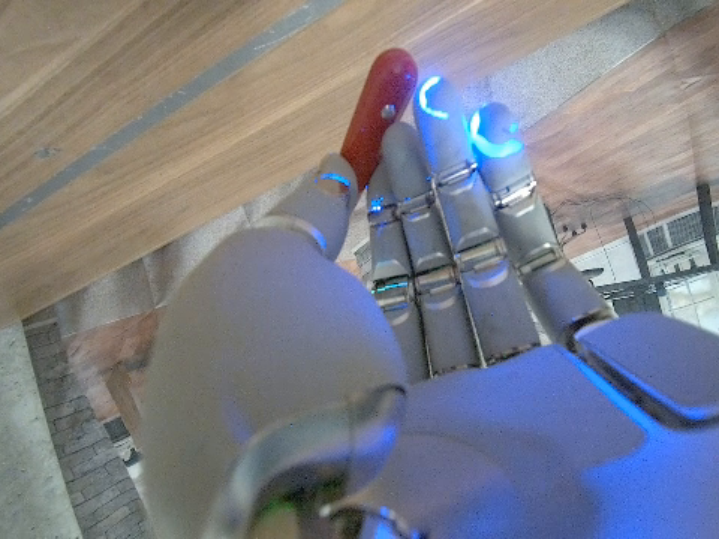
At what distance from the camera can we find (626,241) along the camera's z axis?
1.600ft

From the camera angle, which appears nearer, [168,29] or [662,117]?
[168,29]

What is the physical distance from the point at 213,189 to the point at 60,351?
0.523 m

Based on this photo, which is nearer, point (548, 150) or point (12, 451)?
point (548, 150)

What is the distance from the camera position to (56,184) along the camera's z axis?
330mm

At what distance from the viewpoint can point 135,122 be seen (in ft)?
0.961

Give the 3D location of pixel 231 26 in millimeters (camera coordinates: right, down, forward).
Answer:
(-89, -155, 240)

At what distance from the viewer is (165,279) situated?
2.056 feet

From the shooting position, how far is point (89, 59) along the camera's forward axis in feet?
0.733

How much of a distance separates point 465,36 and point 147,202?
0.418 meters

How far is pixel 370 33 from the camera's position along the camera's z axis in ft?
0.991

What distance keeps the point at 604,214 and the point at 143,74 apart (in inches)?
22.80

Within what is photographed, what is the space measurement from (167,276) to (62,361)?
305mm

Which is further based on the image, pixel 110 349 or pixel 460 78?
pixel 110 349

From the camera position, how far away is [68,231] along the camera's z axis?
42.6 centimetres

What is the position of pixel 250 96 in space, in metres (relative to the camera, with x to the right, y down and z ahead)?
(-0.101, -0.147, 0.319)

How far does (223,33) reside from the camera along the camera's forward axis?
0.244 metres
